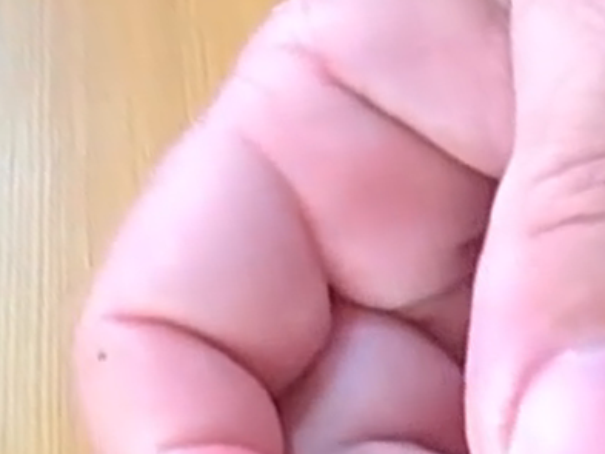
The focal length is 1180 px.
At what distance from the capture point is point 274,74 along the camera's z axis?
0.400ft

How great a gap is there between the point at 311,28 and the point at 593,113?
33 mm

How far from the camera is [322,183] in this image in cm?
11.8

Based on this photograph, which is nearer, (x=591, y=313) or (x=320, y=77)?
(x=591, y=313)

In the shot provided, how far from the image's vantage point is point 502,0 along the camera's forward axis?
0.404ft

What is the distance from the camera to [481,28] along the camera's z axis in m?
0.121

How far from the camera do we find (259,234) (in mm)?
115

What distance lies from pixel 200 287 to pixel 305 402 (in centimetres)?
1.7

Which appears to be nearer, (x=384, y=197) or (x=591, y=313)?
(x=591, y=313)

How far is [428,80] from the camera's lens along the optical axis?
12.0 cm

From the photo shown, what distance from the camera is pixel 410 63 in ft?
0.394

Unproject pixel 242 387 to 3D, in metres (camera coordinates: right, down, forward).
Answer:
(-0.006, 0.015, 0.111)

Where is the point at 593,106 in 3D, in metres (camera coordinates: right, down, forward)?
(0.026, -0.011, 0.103)

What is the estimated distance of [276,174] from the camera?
0.117 m

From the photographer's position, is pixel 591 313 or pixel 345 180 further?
pixel 345 180

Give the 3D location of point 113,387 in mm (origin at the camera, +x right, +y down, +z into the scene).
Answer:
(-17, 15, 108)

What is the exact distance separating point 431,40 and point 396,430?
0.130 ft

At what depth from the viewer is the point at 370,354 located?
0.396 ft
